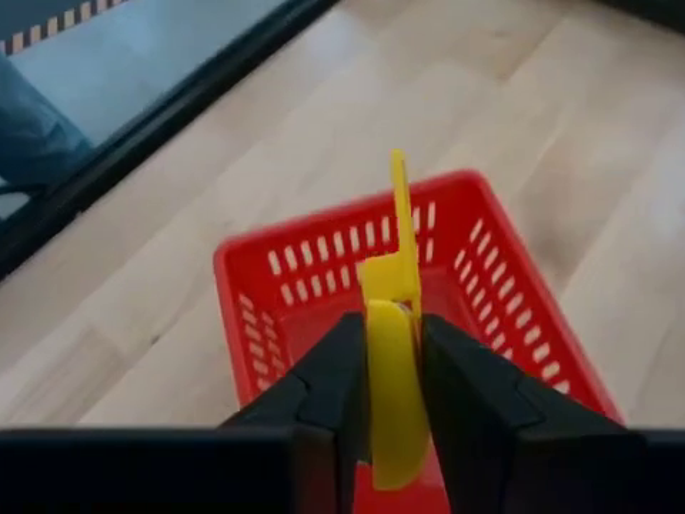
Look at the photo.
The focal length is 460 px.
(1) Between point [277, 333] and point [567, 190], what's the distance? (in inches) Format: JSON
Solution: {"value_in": 6.8}
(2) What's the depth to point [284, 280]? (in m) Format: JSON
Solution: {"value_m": 0.205}
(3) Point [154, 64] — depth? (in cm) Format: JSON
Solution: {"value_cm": 146.3}
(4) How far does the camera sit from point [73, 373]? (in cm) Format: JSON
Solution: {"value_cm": 22.0}
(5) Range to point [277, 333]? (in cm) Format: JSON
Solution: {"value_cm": 21.5}
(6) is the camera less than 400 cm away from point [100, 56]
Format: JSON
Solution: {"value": true}
